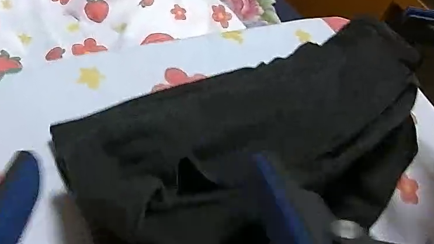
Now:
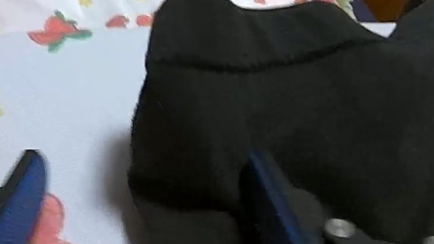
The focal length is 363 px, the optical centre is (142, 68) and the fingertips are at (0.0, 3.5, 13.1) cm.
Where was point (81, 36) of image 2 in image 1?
[25, 69]
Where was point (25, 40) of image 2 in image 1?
out of view
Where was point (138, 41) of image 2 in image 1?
[74, 68]
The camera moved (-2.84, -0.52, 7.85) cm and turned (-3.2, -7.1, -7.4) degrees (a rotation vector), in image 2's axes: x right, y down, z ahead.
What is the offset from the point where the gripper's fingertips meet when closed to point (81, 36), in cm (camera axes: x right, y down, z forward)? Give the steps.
Match in image 1: (25, 69)
Lens distortion: too large to triangulate
Estimated depth ≈ 17.3 cm
Right of the camera = (x - centre x) * depth / focal length = (81 - 142) * 17.3 / 363 = -2.9 cm
Down from the camera = (y - centre y) * depth / focal length = (36 - 68) * 17.3 / 363 = -1.5 cm
From the fingertips = (right, down, depth) - fingertips = (-2.9, -1.5, 17.3) - (0.0, 3.5, 13.1) = (-2.9, -5.0, 4.2) cm
If I closed now, would that point be between the fingertips? no
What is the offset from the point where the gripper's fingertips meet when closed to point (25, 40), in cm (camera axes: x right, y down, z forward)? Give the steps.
Match in image 1: out of view, so can't triangulate
Estimated depth ≈ 16.4 cm
Right of the camera ≈ -5.5 cm
Down from the camera ≈ -1.3 cm
From the fingertips = (right, down, depth) - fingertips = (-5.5, -1.3, 16.4) - (0.0, 3.5, 13.1) = (-5.5, -4.8, 3.3) cm
If I closed now, would that point be between the fingertips? no
